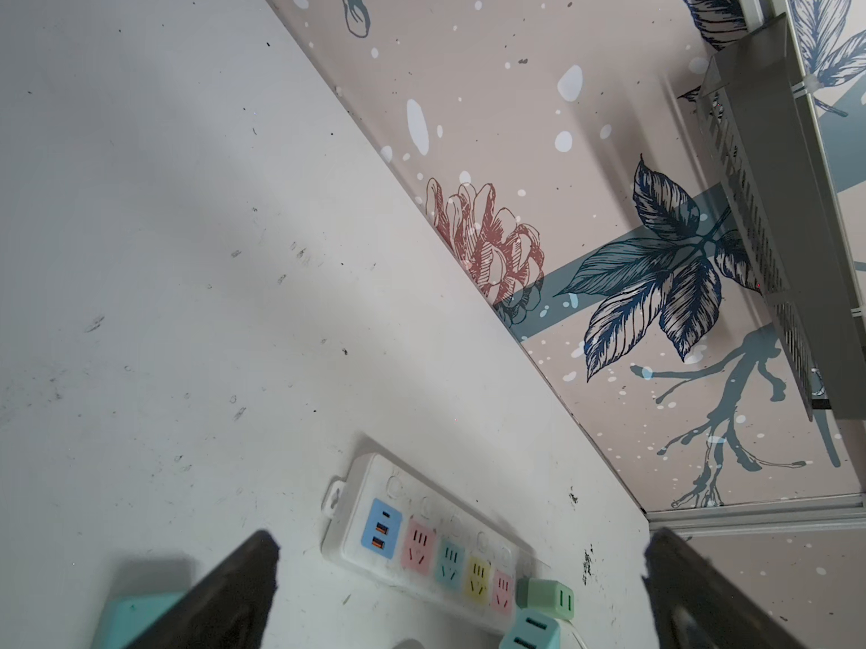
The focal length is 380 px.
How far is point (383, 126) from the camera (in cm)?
53.6
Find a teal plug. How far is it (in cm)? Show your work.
Location: (527, 647)
Opposite edges: (500, 642), (559, 642)
Apparent size = 559 - 500 = 59 px
Real size ~ 3.4 cm
Depth = focal length * real size / apparent size = 380 * 3.4 / 59 = 21.9 cm
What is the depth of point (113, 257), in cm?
25.1
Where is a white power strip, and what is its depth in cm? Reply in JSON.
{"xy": [403, 534], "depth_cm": 32.1}
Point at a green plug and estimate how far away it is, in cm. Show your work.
Location: (543, 595)
Opposite edges: (517, 589), (573, 603)
Apparent size = sqrt((573 - 517)**2 + (603 - 589)**2) = 58 px
Real size ~ 5.8 cm
Depth = focal length * real size / apparent size = 380 * 5.8 / 58 = 38.0 cm
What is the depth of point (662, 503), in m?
0.872
